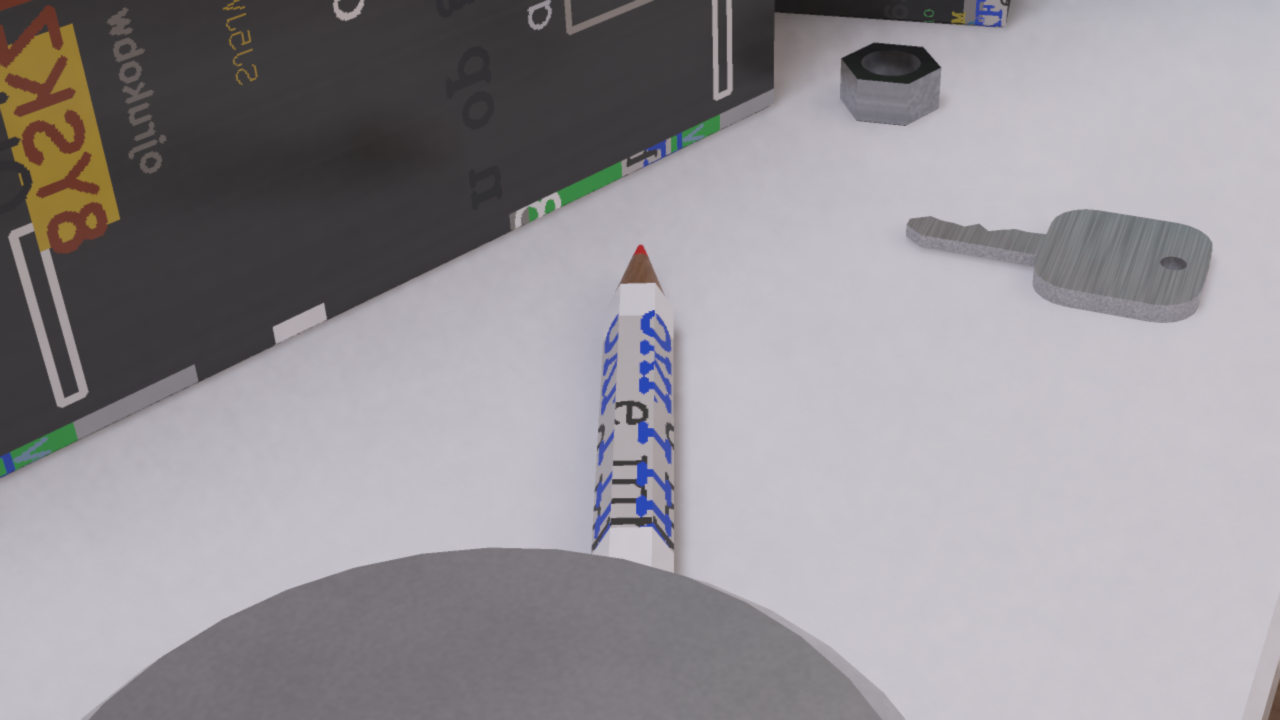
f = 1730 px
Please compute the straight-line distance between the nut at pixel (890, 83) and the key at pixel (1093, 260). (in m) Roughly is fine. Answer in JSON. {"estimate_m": 0.06}
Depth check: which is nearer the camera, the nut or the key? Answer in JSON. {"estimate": "key"}
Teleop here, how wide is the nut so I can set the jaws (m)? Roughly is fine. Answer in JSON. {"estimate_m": 0.02}
